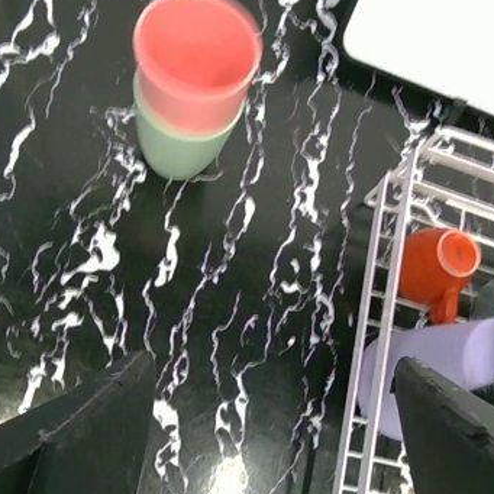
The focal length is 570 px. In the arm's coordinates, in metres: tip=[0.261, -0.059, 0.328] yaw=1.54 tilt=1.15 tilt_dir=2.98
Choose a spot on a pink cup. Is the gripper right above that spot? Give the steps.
Pink cup: pixel (197, 38)
Spot straight below the gripper: (166, 420)
Error right in the image ≈ -0.009 m (measured parallel to the ground, though from here the point appears right of the landing spot)
Error up in the image ≈ 0.249 m
Image right, in the arm's axes = (cos(yaw), sin(yaw)) = (cos(1.54), sin(1.54)) = (0.031, 1.000)
Image up, in the arm's axes = (-sin(yaw), cos(yaw)) = (-1.000, 0.031)
Move = error right × image right + error up × image up = -0.009 × (0.031, 1.000) + 0.249 × (-1.000, 0.031) = (-0.249, -0.001) m
Target = tip + move = (0.261, -0.059) + (-0.249, -0.001) = (0.012, -0.060) m
Distance to move = √((-0.249)² + (-0.001)²) = 0.249 m
Lined up (within 0.02 m)? 0.249 ≥ 0.02, so no
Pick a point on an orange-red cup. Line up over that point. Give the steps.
Orange-red cup: pixel (442, 258)
Spot straight below the gripper: (166, 420)
Error right in the image ≈ 0.189 m
Error up in the image ≈ 0.122 m
Image right, in the arm's axes = (cos(yaw), sin(yaw)) = (cos(1.54), sin(1.54)) = (0.031, 1.000)
Image up, in the arm's axes = (-sin(yaw), cos(yaw)) = (-1.000, 0.031)
Move = error right × image right + error up × image up = 0.189 × (0.031, 1.000) + 0.122 × (-1.000, 0.031) = (-0.116, 0.193) m
Target = tip + move = (0.261, -0.059) + (-0.116, 0.193) = (0.145, 0.134) m
Distance to move = √((-0.116)² + 0.193²) = 0.225 m
Already lined up (within 0.02 m)? 0.225 ≥ 0.02, so no
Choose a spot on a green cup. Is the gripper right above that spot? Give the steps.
Green cup: pixel (177, 154)
Spot straight below the gripper: (166, 420)
Error right in the image ≈ -0.011 m
Error up in the image ≈ 0.195 m
Image right, in the arm's axes = (cos(yaw), sin(yaw)) = (cos(1.54), sin(1.54)) = (0.031, 1.000)
Image up, in the arm's axes = (-sin(yaw), cos(yaw)) = (-1.000, 0.031)
Move = error right × image right + error up × image up = -0.011 × (0.031, 1.000) + 0.195 × (-1.000, 0.031) = (-0.195, -0.005) m
Target = tip + move = (0.261, -0.059) + (-0.195, -0.005) = (0.066, -0.064) m
Distance to move = √((-0.195)² + (-0.005)²) = 0.195 m
Lined up (within 0.02 m)? 0.195 ≥ 0.02, so no
